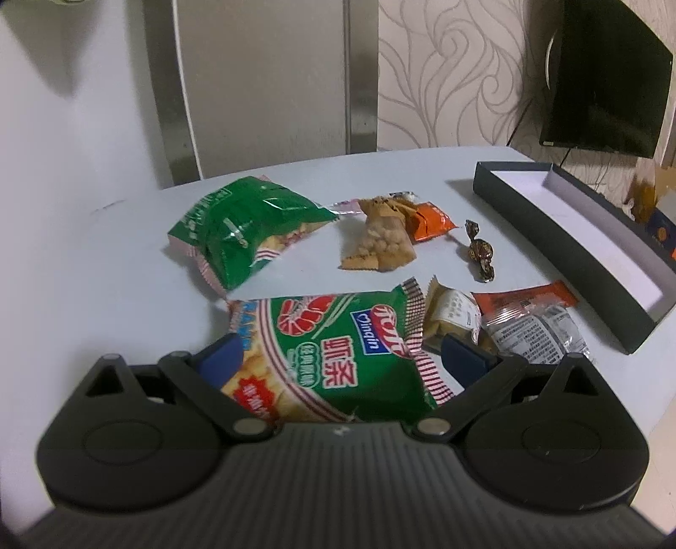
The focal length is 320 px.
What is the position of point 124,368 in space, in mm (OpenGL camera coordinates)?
(-67, -33, -75)

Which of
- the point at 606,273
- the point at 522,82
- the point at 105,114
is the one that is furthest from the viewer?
the point at 522,82

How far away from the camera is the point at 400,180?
16.41 inches

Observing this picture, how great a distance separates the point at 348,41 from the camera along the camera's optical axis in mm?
428

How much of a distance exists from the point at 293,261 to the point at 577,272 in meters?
0.28

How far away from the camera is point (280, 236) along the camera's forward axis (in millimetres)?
265

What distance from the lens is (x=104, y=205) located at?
0.51m

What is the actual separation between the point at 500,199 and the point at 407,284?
8.53 inches

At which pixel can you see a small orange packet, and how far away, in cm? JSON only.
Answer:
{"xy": [429, 220], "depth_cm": 30.2}

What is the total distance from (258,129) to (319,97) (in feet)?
0.39

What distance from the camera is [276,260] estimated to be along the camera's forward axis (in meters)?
0.29

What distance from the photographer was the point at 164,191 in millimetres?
415

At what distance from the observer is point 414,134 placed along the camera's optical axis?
24.84 inches

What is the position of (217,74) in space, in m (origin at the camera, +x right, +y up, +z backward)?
(-0.203, 0.303, -0.412)

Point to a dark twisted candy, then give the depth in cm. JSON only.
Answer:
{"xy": [479, 253], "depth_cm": 27.3}

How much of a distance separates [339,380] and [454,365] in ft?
0.18

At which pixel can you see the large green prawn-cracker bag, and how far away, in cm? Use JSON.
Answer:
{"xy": [338, 350], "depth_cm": 15.5}

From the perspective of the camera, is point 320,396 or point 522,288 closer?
point 320,396

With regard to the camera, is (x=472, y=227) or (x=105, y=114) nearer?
(x=472, y=227)

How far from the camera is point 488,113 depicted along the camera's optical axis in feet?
2.08
